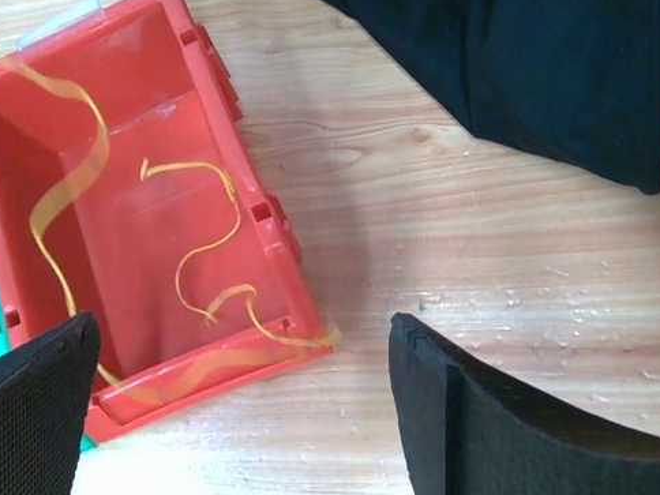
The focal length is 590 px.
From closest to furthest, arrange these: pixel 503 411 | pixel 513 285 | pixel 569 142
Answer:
1. pixel 503 411
2. pixel 569 142
3. pixel 513 285

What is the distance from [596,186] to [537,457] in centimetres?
25.4

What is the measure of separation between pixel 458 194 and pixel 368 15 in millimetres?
109

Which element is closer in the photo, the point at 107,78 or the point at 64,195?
the point at 107,78

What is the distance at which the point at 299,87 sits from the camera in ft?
1.07

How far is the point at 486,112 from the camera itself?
0.29 meters

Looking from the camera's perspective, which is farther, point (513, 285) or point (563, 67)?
point (513, 285)

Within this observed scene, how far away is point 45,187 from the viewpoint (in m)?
0.29

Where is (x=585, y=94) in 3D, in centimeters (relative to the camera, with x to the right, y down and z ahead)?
(10.4, -6.3, 25.3)

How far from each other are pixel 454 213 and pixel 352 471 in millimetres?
135

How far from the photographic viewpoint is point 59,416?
0.11m

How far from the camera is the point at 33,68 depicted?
0.865 feet

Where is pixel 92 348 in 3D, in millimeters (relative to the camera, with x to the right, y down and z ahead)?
(-57, 24, 135)

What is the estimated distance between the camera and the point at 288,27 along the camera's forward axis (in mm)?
336

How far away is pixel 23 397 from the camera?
0.10 m

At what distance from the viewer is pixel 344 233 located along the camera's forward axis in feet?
1.00

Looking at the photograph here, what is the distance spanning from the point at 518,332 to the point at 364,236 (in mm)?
86

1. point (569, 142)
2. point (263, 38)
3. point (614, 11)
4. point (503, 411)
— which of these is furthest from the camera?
point (263, 38)

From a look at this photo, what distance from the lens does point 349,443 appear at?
11.07 inches

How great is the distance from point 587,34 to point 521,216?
8.7 cm

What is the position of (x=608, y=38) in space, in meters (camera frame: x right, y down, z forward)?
(0.108, -0.082, 0.242)

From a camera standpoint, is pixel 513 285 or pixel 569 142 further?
pixel 513 285

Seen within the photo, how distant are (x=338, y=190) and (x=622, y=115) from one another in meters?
0.13
